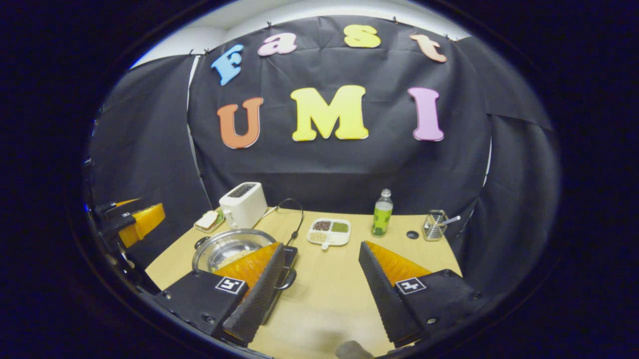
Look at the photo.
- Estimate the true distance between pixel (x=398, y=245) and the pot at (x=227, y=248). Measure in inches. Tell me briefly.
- The direct distance between pixel (x=398, y=245) and the pot at (x=227, y=248) works out to 23.8 in.
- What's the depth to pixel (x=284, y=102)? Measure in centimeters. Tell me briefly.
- Relative to the camera, pixel (x=284, y=102) sits at a depth of 68.9 cm.
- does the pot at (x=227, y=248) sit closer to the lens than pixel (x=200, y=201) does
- Yep
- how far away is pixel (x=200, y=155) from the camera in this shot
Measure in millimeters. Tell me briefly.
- Looking through the camera, pixel (x=200, y=155) is about 802 mm away.
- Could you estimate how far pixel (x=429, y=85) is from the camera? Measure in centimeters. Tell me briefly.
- In camera coordinates, pixel (x=429, y=85) has a depth of 51.7 cm.
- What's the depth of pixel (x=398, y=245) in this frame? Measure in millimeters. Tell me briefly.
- Along the camera's viewing axis, pixel (x=398, y=245) is 510 mm out.
